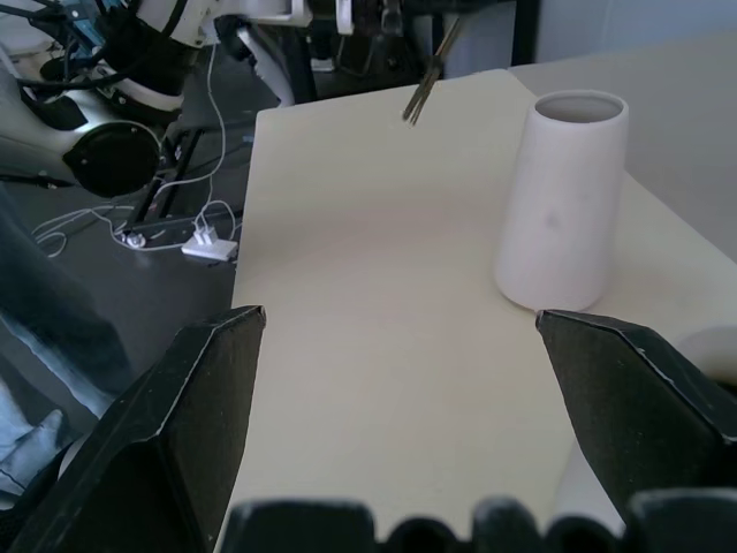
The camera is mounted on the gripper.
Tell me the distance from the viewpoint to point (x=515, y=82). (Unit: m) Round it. I'd say 0.69 m.
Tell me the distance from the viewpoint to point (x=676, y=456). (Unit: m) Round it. I'd say 0.06 m.
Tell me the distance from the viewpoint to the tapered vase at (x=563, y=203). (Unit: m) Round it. I'd say 0.28 m.
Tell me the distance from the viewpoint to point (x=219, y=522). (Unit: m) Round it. I'd say 0.07 m.
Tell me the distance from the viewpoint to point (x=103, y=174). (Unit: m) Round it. I'd say 0.36 m.
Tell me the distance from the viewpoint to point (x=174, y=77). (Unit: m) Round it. I'd say 0.36 m.
